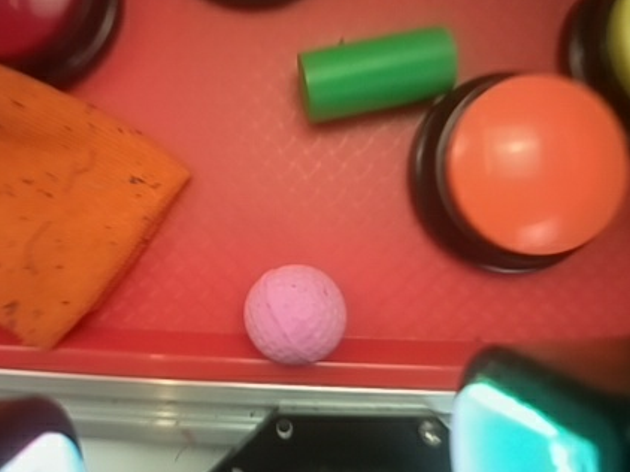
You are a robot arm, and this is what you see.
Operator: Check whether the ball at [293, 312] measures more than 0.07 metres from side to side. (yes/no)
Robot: No.
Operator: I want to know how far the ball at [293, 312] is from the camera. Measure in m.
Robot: 0.180 metres.
